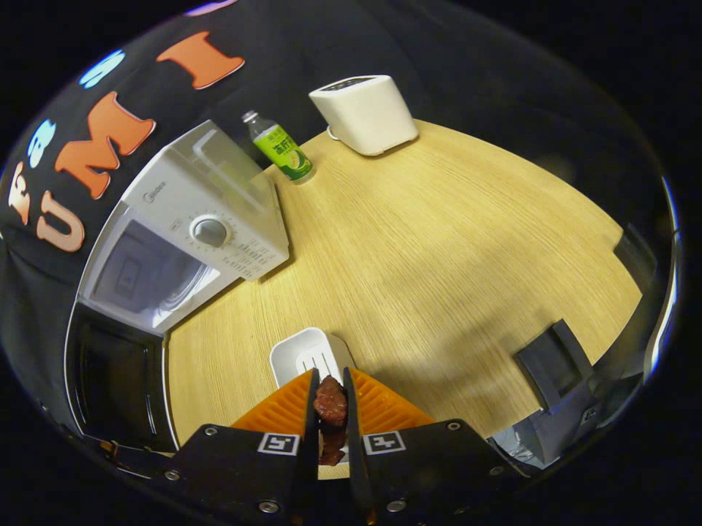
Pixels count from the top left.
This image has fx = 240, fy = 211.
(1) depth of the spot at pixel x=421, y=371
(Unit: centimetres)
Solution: Depth: 19.5cm.
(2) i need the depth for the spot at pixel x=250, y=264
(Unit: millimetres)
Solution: Around 301mm.
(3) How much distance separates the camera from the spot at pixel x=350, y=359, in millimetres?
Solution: Somewhere near 218mm.
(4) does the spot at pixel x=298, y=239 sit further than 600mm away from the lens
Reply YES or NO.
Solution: NO
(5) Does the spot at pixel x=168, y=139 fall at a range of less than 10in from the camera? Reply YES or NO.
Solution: NO
